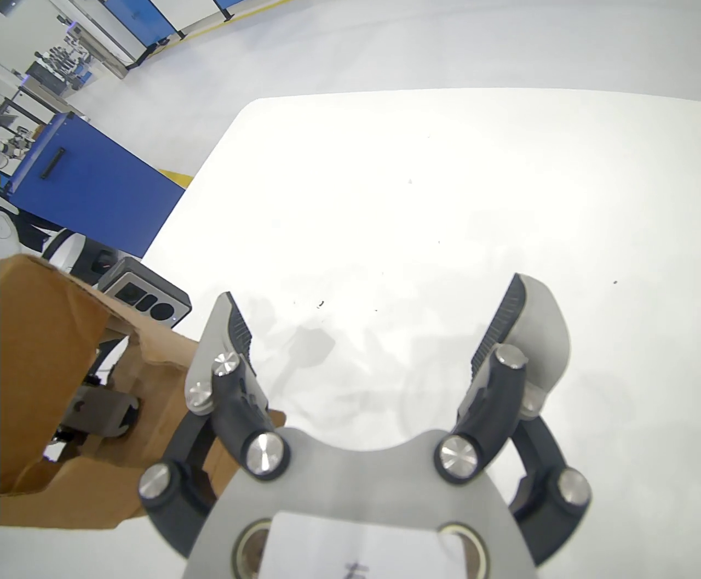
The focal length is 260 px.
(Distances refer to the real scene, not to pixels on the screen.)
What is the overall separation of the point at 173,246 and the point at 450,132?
556 mm

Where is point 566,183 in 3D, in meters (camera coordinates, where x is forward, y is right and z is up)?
(0.290, 0.232, 0.105)

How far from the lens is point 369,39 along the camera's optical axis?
179.8 cm

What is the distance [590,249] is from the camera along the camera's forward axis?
0.847ft

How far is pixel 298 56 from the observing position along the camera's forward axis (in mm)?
2081

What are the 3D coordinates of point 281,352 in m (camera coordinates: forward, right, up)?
(0.340, -0.100, -0.097)

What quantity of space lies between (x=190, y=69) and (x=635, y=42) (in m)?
4.185

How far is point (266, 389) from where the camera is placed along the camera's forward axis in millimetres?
328

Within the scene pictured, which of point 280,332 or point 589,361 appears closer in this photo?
point 589,361

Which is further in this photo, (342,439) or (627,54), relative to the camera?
(627,54)

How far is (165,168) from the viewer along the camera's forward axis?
224.9cm

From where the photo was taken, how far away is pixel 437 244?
31.9 cm

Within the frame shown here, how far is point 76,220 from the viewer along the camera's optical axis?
100.6 cm

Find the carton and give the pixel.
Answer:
[50, 340]

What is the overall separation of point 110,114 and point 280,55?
351.2 cm

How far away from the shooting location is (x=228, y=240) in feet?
1.525

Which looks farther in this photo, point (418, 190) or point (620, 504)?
point (418, 190)

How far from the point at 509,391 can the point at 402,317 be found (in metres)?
0.236
